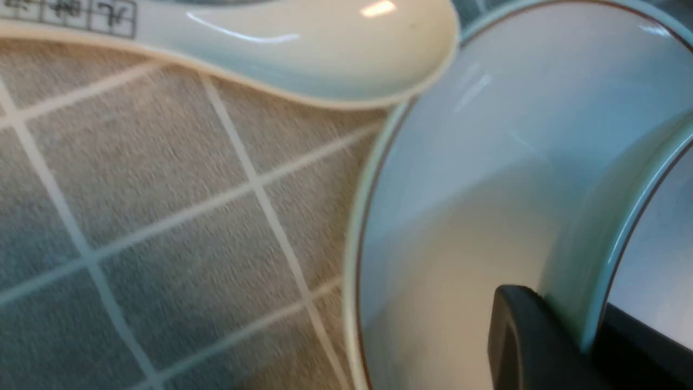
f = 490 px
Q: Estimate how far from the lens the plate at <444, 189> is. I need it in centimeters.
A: 14.6 centimeters.
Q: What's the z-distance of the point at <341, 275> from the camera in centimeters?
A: 14.7 centimeters.
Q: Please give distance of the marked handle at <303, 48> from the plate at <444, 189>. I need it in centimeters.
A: 5.8 centimeters.
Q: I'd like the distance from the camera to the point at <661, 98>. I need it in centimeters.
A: 16.7 centimeters.
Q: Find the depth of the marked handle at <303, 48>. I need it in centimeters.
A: 12.8 centimeters.
